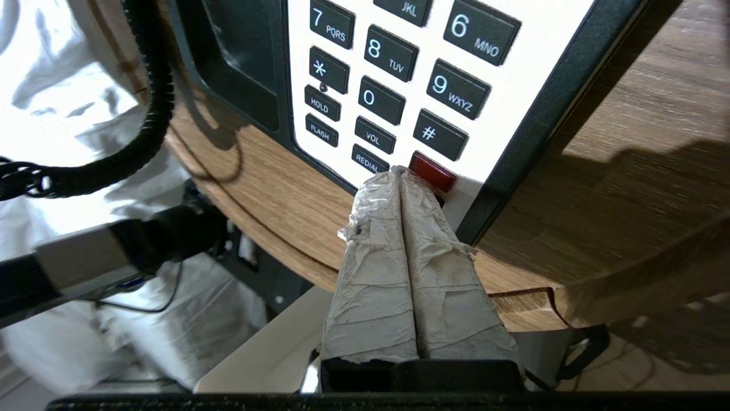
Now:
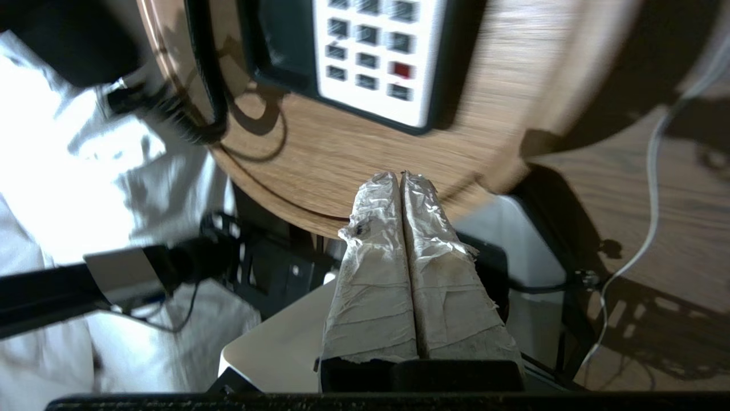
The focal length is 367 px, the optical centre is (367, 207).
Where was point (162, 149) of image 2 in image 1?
[132, 103]
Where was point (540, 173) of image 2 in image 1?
hidden
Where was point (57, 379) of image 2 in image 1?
[57, 314]
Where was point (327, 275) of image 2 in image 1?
hidden
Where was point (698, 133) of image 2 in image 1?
out of view
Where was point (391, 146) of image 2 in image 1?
hidden
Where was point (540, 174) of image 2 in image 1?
hidden
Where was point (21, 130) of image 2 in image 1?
out of view
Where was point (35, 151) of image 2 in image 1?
out of view
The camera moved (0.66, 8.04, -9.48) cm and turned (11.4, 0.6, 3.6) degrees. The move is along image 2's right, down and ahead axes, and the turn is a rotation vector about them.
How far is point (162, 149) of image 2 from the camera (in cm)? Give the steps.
In image 1: (132, 103)
Lens distortion: small
Corrected for the turn = (132, 103) rotated by (-11.4, -0.6, -3.6) degrees = (130, 193)
Disparity in y = 193 − 149 = 44 px
Pixels from centre = 193 − 207 = -14 px
Depth = (focal length × move down − pixels from centre × move ahead) / disparity = (367 × 8.04 − (-14) × (-9.48)) / 44 = (2950.68 − 132.72) / 44 = 2817.96 / 44 = 64.0 cm
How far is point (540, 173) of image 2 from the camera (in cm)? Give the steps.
In image 1: hidden, so can't triangulate
Depth by eye ≈ 79.4 cm
